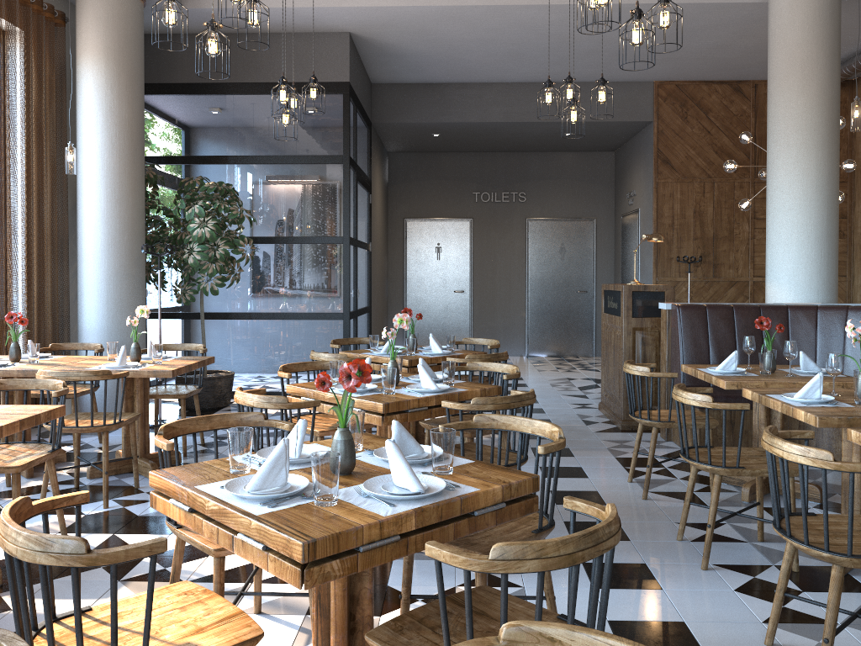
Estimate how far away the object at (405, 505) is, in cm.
207.8
